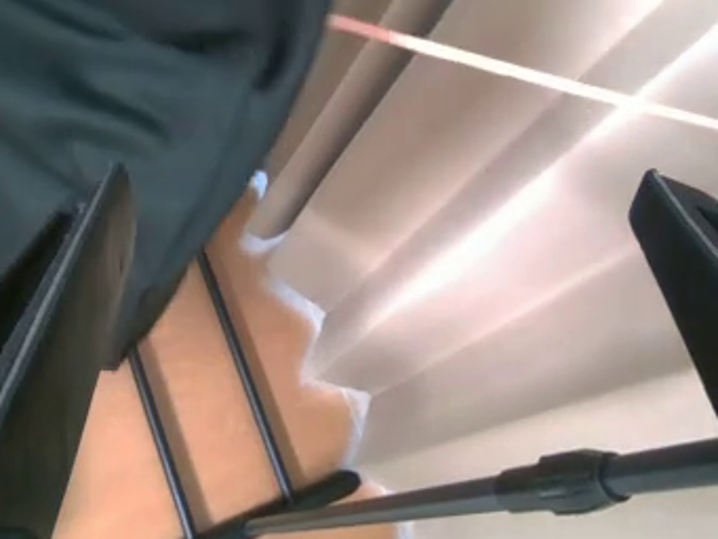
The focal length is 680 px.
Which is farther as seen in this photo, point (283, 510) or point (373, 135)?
point (283, 510)

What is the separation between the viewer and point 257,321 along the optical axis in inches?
47.84

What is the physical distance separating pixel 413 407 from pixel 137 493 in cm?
43.7

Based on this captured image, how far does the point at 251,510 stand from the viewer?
3.558 ft

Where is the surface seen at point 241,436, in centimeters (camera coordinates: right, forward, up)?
(-19.5, 112.4, -27.5)

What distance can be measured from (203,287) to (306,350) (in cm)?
21.7

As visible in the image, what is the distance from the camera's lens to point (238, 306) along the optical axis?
121.3cm

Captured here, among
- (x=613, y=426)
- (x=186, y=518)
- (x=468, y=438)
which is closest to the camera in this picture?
(x=613, y=426)

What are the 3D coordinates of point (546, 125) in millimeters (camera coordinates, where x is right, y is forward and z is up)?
(183, 662, 142)

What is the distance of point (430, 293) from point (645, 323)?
0.290m

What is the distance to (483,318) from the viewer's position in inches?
32.92

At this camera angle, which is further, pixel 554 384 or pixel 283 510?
pixel 283 510

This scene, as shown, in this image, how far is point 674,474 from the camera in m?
0.298

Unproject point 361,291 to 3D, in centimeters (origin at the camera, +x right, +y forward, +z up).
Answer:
(0.3, 106.3, -3.4)

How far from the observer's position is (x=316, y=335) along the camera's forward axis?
3.947ft

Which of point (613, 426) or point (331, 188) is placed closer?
point (613, 426)

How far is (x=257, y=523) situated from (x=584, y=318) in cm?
59.4

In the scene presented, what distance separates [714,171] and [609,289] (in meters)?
0.167

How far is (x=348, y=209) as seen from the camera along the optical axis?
961 millimetres

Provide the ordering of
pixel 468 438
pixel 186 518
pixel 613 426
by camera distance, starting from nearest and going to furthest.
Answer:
pixel 613 426 < pixel 468 438 < pixel 186 518

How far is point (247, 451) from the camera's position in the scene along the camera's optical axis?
3.674 ft

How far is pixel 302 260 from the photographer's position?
1126mm

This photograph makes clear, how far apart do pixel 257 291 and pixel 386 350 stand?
333mm
